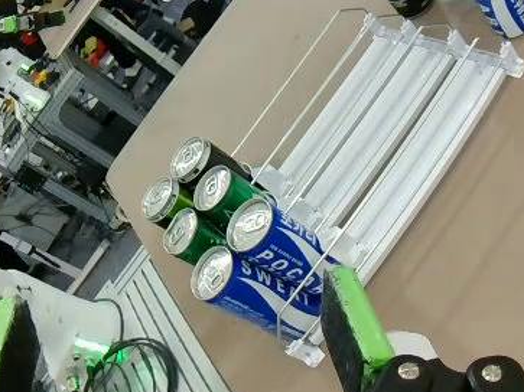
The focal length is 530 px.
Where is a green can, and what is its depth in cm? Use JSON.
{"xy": [189, 237], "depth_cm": 50.8}
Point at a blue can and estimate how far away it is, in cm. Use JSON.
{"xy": [228, 281], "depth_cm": 43.6}
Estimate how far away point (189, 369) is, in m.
0.815
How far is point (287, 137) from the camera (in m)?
0.711
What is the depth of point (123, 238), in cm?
284.5
